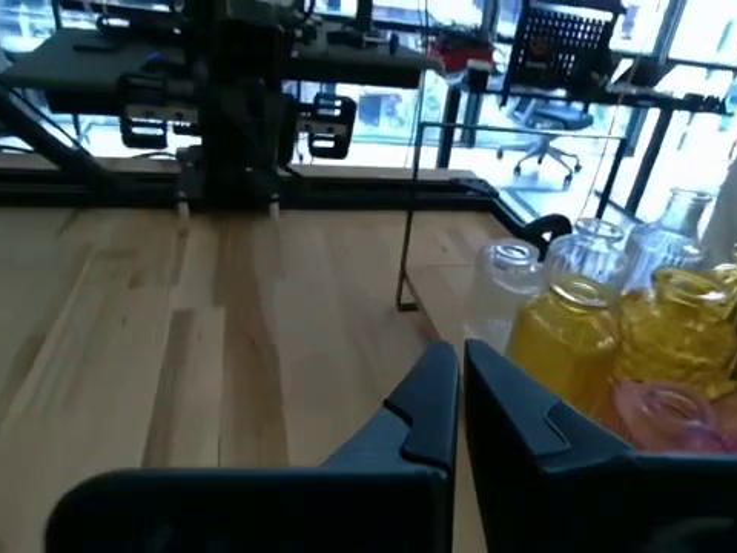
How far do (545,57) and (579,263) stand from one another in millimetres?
2200

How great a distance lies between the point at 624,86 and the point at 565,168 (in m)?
0.938

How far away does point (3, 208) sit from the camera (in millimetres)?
599

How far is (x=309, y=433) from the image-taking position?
34.9cm

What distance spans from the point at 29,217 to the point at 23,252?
0.086m

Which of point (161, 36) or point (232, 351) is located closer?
point (232, 351)

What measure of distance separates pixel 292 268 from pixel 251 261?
0.149 ft

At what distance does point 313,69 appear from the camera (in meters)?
0.991

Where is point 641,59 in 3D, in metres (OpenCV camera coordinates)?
(1.553, -1.240, 2.702)

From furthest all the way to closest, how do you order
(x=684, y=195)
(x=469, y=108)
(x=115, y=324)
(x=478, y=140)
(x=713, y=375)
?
1. (x=478, y=140)
2. (x=469, y=108)
3. (x=115, y=324)
4. (x=684, y=195)
5. (x=713, y=375)

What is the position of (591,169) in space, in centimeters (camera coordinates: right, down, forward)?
(155.5, -74.2, 334.1)

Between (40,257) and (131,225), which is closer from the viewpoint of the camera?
(40,257)

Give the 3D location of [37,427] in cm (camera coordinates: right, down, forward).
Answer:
(-21.2, 9.7, 33.8)

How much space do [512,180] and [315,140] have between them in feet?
10.643

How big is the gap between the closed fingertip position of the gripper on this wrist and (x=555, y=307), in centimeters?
18.7

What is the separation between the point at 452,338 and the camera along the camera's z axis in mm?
383

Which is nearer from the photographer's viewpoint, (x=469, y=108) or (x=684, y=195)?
(x=684, y=195)

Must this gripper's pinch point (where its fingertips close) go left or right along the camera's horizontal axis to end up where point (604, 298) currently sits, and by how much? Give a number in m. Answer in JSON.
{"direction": "right", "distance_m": 0.109}

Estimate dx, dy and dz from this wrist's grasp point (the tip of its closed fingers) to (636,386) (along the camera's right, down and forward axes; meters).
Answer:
(0.116, 0.037, 0.134)

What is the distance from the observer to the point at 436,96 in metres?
2.835

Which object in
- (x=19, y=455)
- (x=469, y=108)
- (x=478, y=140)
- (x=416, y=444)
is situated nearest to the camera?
(x=416, y=444)

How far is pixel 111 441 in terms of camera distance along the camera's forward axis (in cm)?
33.3

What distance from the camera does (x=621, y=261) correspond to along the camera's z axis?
34.3 cm

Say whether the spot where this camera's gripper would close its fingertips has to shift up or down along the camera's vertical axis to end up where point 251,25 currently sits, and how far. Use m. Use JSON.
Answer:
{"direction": "up", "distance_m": 0.210}

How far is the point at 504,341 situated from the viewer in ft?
1.177

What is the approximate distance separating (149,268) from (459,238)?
363 mm

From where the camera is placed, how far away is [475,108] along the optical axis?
122.42 inches
